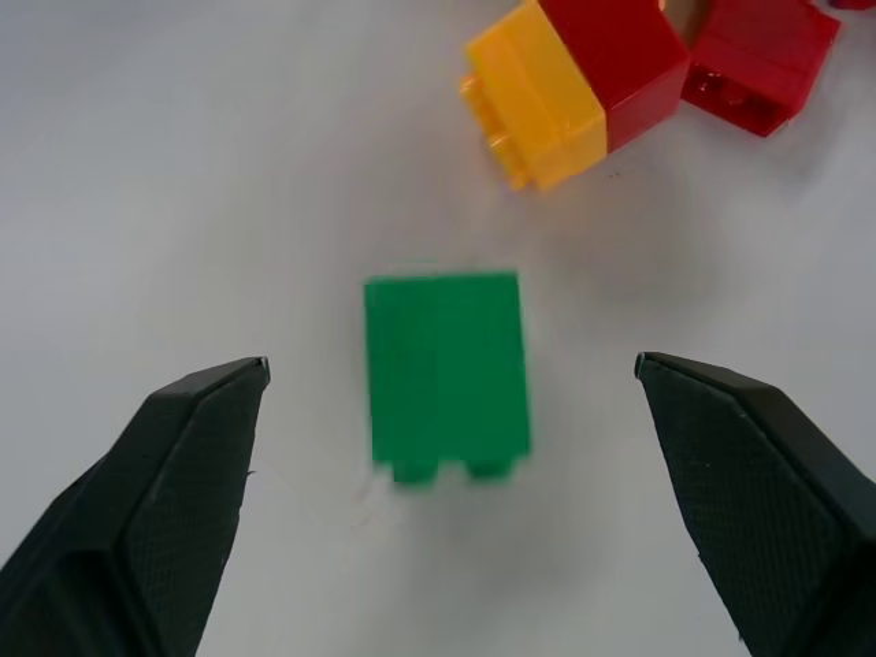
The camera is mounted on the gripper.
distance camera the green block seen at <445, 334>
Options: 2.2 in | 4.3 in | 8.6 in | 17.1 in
4.3 in
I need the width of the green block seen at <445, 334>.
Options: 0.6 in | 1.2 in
1.2 in
